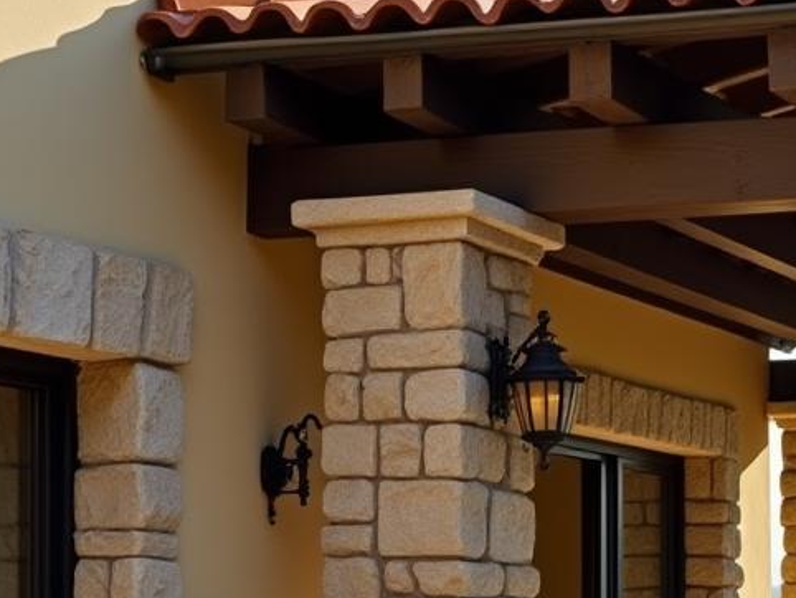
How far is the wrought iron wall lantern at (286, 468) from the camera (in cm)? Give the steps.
Endpoints: (290, 422), (275, 523)
True size ≈ 31.6 cm
Apparent size = √((290 − 275)² + (523 − 422)²) = 102 px
Focal length ≈ 2340 px
Depth = focal length × true size / apparent size = 2340 × 31.6 / 102 = 724.9 cm
